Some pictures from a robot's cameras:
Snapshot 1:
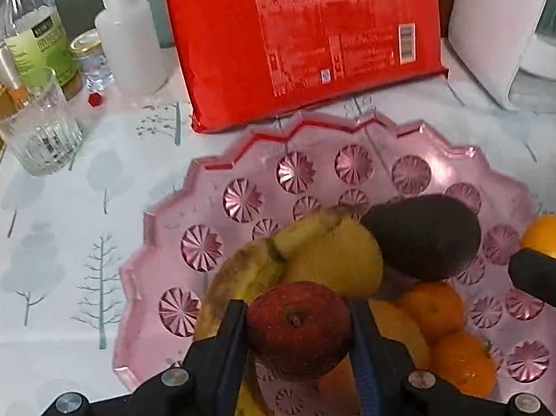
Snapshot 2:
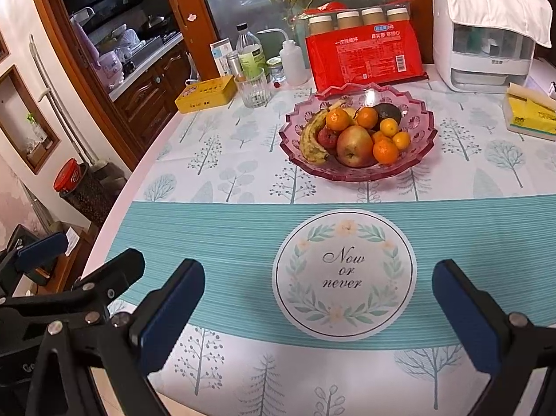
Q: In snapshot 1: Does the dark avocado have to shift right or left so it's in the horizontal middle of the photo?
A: left
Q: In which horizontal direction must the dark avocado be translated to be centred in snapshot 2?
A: left
